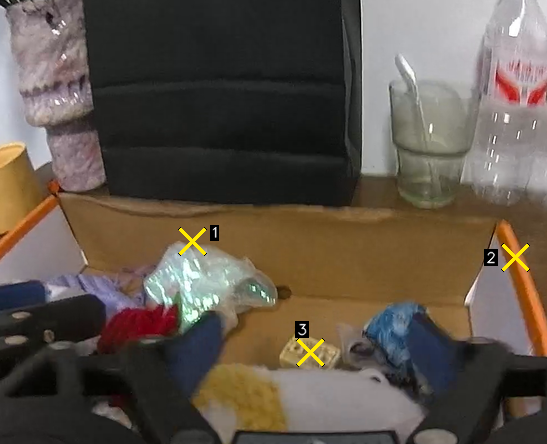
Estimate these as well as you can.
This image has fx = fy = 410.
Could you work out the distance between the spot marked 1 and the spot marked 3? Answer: around 11.3 centimetres
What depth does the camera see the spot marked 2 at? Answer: around 18.9 centimetres
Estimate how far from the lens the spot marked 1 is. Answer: around 28.7 centimetres
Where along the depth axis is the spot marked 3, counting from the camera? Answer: around 23.3 centimetres
